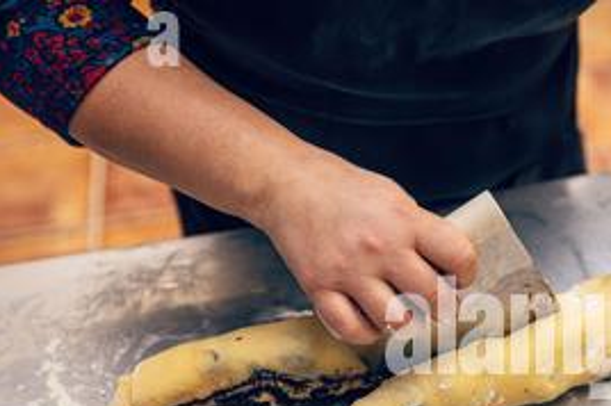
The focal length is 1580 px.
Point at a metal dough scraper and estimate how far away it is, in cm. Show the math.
Position in the image: (491, 279)
Edges: (454, 345), (509, 224)
Size in the image = sqrt((509 - 454)^2 + (345 - 224)^2) = 133 px
True size: about 7.9 cm
Depth = focal length * true size / size in the image = 1580 * 7.9 / 133 = 93.8 cm
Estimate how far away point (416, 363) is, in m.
0.973
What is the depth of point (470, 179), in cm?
112.9
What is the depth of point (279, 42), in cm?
99.4
